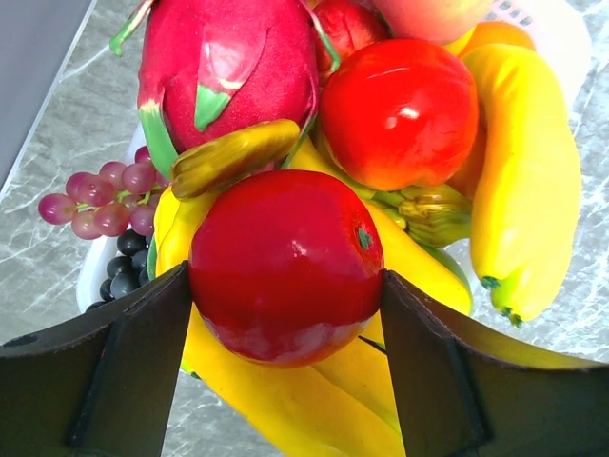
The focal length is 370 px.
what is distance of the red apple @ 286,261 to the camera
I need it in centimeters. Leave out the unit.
12.0
